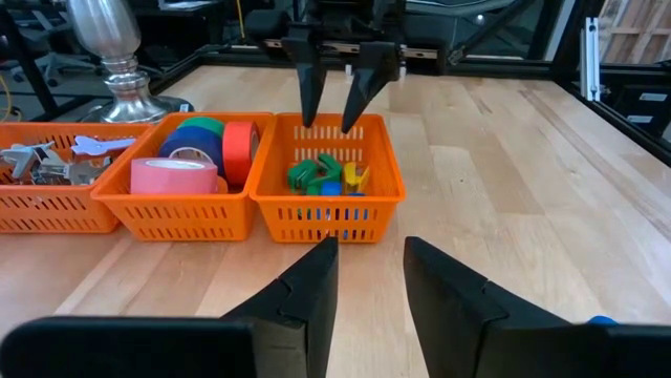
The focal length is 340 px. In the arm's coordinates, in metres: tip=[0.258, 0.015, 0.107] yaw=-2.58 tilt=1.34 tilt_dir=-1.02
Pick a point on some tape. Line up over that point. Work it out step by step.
Tape: pixel (172, 174)
Going straight down, the gripper lands: below the picture
Error right in the picture ≈ -0.136 m
Error up in the picture ≈ 0.144 m
Picture right, in the arm's axes = (cos(yaw), sin(yaw)) = (cos(-2.58), sin(-2.58)) = (-0.846, -0.533)
Picture up, in the arm's axes = (-sin(yaw), cos(yaw)) = (0.533, -0.846)
Move = error right · picture right + error up · picture up = -0.136 · (-0.846, -0.533) + 0.144 · (0.533, -0.846) = (0.192, -0.049) m
Target = tip + move = (0.258, 0.015) + (0.192, -0.049) = (0.450, -0.034) m
Length of the move = √(0.192² + (-0.049)²) = 0.198 m
Lined up to begin with (within 0.02 m)? 0.198 ≥ 0.02, so no
